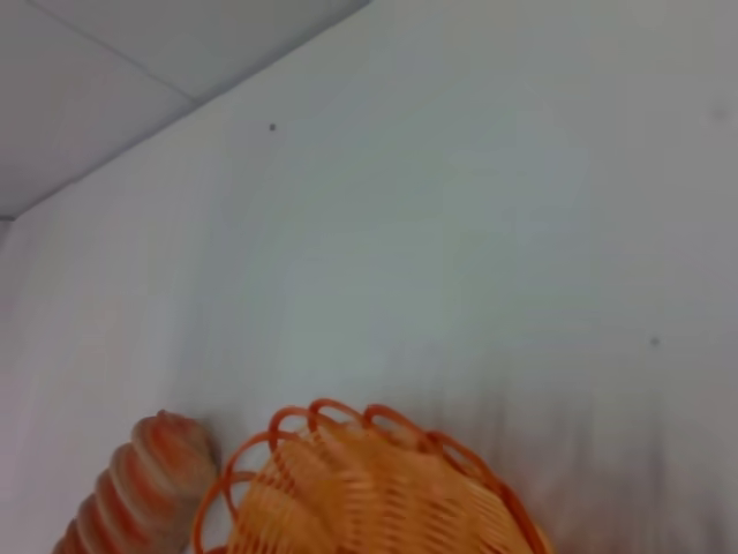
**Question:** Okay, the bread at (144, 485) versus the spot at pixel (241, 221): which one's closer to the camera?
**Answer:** the bread at (144, 485)

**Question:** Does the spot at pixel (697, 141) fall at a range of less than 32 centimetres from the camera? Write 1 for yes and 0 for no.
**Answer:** 1

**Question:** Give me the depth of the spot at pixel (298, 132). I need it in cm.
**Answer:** around 42 centimetres

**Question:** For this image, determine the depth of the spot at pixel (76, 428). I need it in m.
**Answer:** around 0.50 metres

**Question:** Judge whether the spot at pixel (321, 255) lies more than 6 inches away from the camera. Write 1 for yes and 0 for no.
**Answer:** 1

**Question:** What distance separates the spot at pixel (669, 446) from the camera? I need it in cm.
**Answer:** around 21 centimetres

